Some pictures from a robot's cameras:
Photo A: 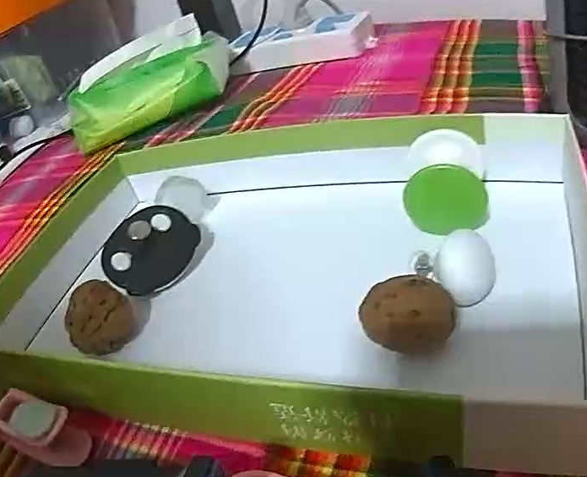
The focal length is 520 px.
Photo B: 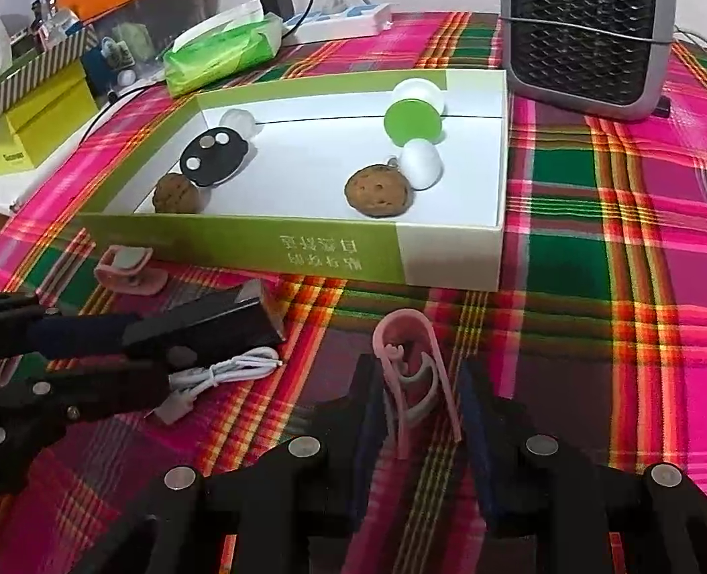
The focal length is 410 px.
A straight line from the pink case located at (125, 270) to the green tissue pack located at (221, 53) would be 32.9 centimeters long.
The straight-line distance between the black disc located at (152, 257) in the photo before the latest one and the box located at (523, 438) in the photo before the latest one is 17.4 centimeters.
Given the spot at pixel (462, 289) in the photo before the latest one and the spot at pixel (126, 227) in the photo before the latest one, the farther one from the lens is the spot at pixel (126, 227) in the photo before the latest one.
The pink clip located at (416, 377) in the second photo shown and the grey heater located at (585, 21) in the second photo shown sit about 22.9 centimeters from each other.
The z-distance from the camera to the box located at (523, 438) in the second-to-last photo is 10.8 centimeters.
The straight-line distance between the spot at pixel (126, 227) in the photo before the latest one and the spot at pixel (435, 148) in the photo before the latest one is 14.3 centimeters.
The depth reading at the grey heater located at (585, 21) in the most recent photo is 18.2 centimeters.
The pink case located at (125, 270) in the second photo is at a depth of 18.7 centimeters.
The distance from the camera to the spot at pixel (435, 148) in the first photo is 20.5 centimeters.
